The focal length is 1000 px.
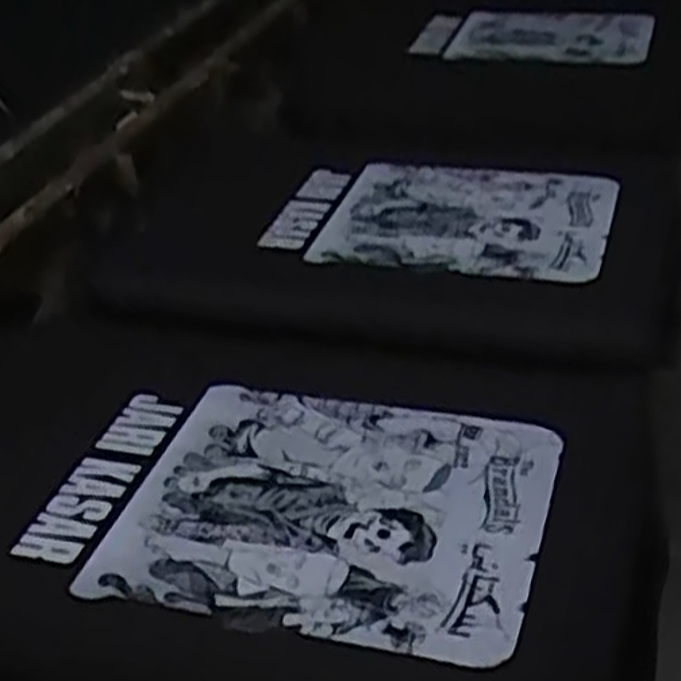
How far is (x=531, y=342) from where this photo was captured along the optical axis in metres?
1.051

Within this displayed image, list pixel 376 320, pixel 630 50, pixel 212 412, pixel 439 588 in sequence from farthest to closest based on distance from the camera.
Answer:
pixel 630 50 > pixel 376 320 > pixel 212 412 > pixel 439 588

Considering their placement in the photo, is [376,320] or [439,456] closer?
[439,456]

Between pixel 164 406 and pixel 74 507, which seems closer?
pixel 74 507

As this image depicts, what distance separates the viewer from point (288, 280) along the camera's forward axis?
1.069 metres

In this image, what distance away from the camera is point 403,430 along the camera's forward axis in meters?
0.831

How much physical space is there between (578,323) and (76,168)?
684 millimetres

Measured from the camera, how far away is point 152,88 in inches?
58.74

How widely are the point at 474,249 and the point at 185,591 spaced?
0.535 m

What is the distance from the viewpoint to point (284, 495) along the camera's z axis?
77.4 centimetres

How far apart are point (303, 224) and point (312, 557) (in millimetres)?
528

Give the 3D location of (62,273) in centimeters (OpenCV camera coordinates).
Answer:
(-30.9, -7.4, 112.7)

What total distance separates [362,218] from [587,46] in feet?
1.825

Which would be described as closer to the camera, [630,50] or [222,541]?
[222,541]

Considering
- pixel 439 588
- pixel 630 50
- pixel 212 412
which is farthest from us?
pixel 630 50

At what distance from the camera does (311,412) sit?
0.858 metres

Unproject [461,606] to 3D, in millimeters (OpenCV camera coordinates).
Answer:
(81, 178, 665)

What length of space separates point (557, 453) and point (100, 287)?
1.893 ft

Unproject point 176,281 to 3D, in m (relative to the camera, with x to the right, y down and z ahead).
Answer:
(-0.181, -0.065, 1.116)

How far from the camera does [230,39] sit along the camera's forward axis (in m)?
1.524

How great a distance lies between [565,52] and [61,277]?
2.649 feet

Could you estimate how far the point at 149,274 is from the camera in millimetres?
1129

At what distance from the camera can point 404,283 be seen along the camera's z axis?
1.014 m
